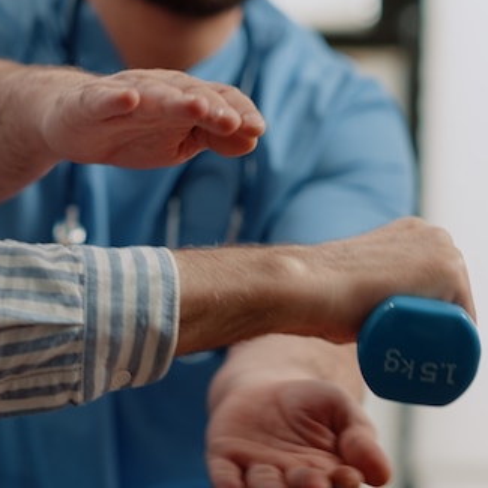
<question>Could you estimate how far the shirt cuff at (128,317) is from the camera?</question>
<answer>116 centimeters</answer>
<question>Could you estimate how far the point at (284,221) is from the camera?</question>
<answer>164 centimeters</answer>
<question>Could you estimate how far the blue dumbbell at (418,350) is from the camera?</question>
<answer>115 centimeters</answer>
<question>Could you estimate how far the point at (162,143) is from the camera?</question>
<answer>121 centimeters</answer>
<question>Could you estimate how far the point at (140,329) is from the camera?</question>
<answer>116 centimeters</answer>
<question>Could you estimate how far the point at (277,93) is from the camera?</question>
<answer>173 centimeters</answer>
